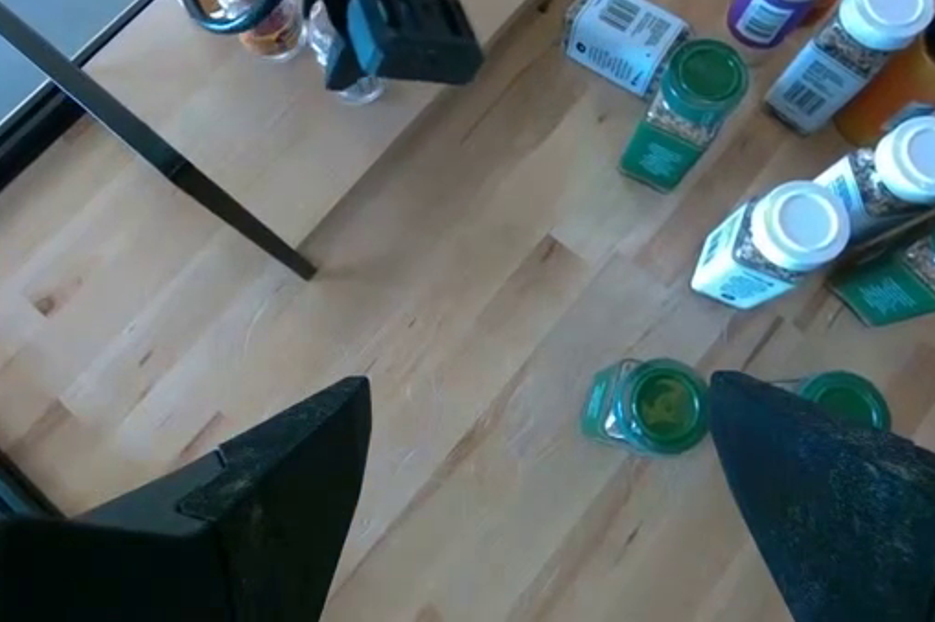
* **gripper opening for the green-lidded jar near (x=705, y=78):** 40 millimeters
